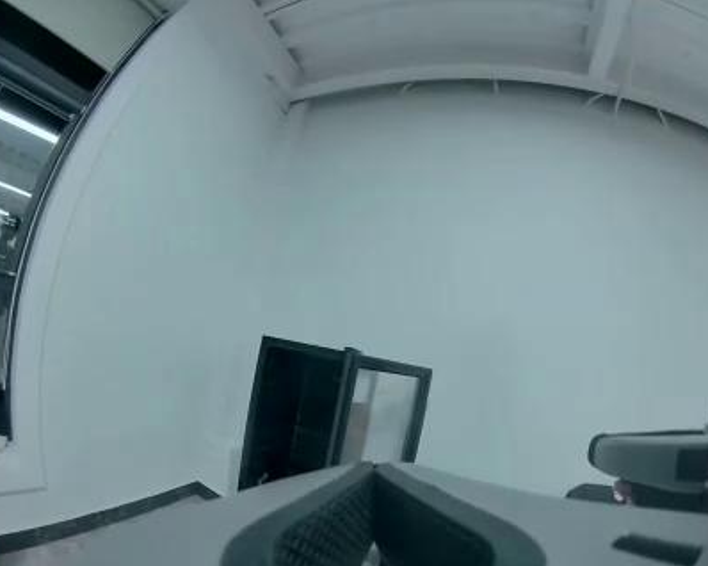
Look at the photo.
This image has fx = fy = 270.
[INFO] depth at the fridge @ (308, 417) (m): 1.093
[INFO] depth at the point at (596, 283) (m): 0.982
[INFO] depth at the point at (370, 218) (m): 1.460
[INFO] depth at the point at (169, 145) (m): 1.143
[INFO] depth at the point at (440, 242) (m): 1.291
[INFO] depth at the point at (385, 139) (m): 1.617
